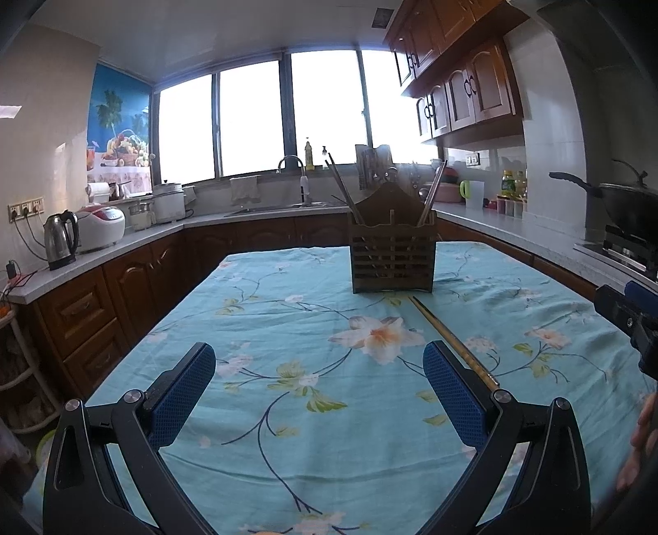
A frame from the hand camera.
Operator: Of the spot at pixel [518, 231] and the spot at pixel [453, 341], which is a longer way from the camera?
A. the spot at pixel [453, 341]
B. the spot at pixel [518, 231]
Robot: B.
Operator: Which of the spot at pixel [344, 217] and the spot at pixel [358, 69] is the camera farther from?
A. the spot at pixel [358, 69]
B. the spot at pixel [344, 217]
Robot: A.
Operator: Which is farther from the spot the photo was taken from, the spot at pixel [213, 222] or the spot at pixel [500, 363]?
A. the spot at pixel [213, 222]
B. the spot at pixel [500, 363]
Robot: A.
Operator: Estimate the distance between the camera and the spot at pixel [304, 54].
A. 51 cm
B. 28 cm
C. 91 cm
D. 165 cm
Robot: D.
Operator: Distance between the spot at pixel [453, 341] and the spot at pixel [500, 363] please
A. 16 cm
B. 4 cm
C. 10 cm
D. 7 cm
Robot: D.
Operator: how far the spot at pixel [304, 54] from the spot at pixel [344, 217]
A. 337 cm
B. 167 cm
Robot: B.
